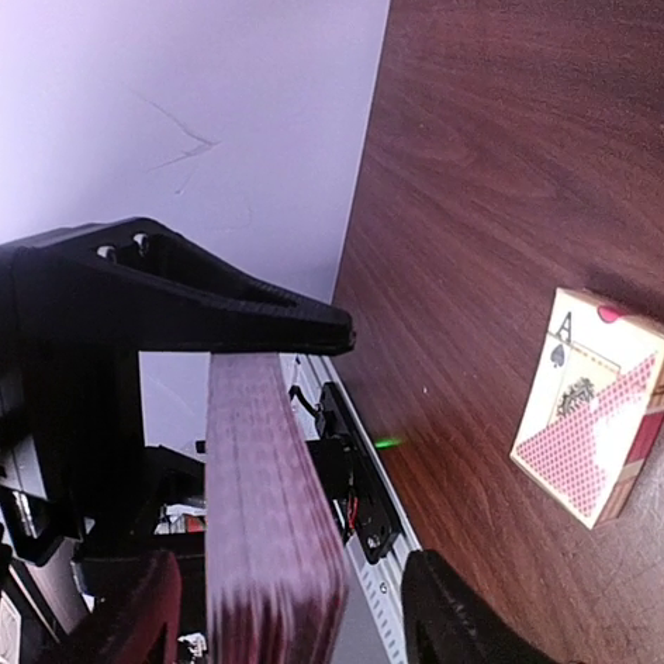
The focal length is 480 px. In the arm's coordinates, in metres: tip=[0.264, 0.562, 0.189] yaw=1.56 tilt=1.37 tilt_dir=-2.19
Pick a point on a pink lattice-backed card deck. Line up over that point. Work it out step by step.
Pink lattice-backed card deck: pixel (611, 362)
Where the gripper would land: (290, 578)
Error right in the image ≈ -0.031 m, after correcting for the viewing angle (in raw pixels, the point is right of the landing spot)
Error up in the image ≈ 0.049 m
Image right, in the arm's axes = (cos(yaw), sin(yaw)) = (cos(1.56), sin(1.56)) = (0.011, 1.000)
Image up, in the arm's axes = (-sin(yaw), cos(yaw)) = (-1.000, 0.011)
Move = error right · image right + error up · image up = -0.031 · (0.011, 1.000) + 0.049 · (-1.000, 0.011) = (-0.049, -0.030) m
New position = tip + move = (0.264, 0.562) + (-0.049, -0.030) = (0.215, 0.532) m
Distance to move = √((-0.049)² + (-0.030)²) = 0.057 m
Lined up before moving (within 0.02 m)? 0.057 ≥ 0.02, so no
